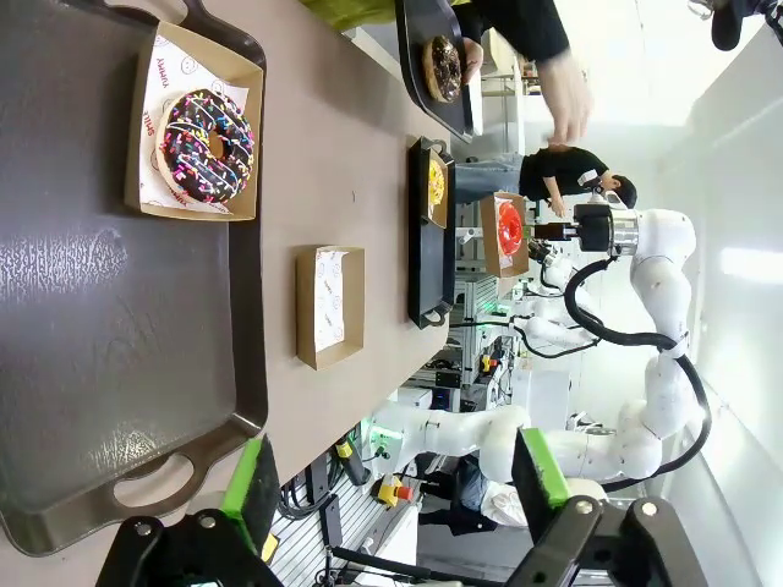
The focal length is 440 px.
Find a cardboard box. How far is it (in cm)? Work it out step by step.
Position in the image: (316, 357)
Opposite edges: (330, 246), (330, 365)
Apparent span = 365 - 246 = 119 px
Real span ≈ 15.2 cm
Depth = focal length · real span / apparent span = 440 · 15.2 / 119 = 56.2 cm
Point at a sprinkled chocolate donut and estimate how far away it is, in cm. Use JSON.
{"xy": [211, 177], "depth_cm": 31.0}
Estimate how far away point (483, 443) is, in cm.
99.7
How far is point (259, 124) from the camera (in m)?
0.367
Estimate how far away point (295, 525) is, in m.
0.775
